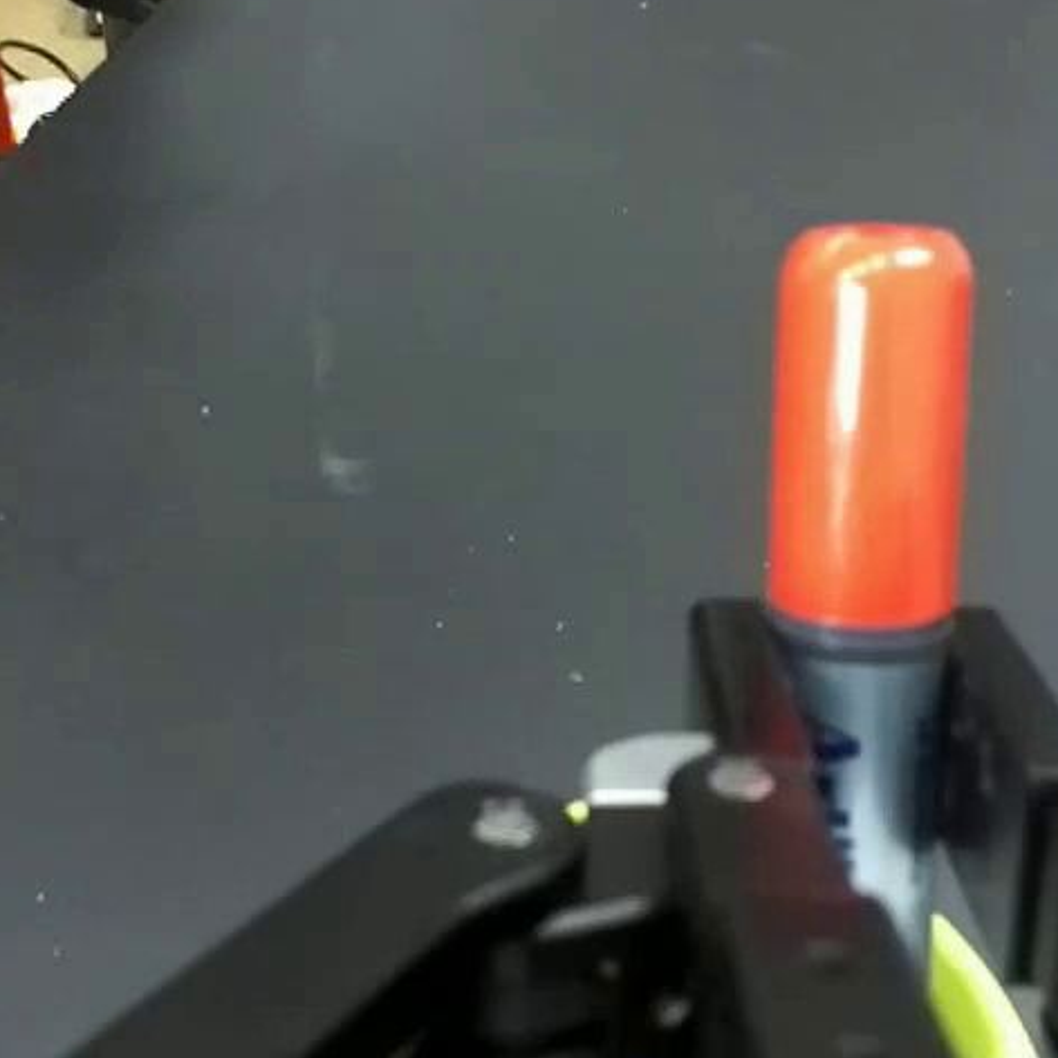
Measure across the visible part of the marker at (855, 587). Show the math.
Actual size ≈ 1.8 cm
Opposite edges: (767, 583), (955, 592)
Apparent size = √((955 - 767)² + (592 - 583)²) = 188 px
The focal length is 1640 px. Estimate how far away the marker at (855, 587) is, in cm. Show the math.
Distance from the camera = focal length × actual size / apparent size = 1640 × 1.8 / 188 = 15.7 cm
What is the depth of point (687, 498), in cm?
36.5
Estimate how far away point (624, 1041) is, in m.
0.122
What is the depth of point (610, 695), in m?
0.330
